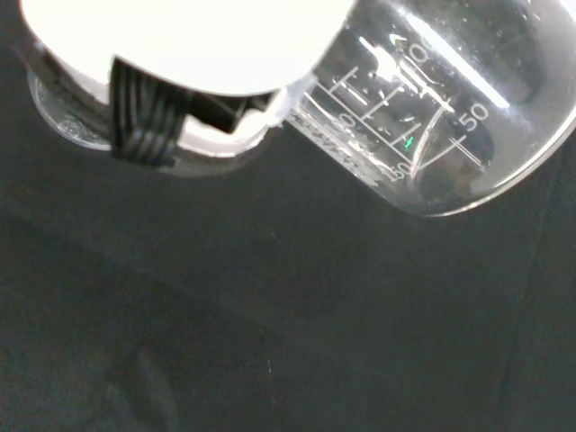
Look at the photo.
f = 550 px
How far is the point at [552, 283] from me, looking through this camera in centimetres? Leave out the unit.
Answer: 37.7
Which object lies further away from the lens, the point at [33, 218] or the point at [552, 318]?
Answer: point at [552, 318]
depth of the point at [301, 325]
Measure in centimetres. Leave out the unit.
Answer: 28.8
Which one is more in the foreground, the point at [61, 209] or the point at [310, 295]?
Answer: point at [61, 209]
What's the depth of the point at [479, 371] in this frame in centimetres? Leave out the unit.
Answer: 33.9
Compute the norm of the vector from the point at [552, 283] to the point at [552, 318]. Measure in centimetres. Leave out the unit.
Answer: 2.3
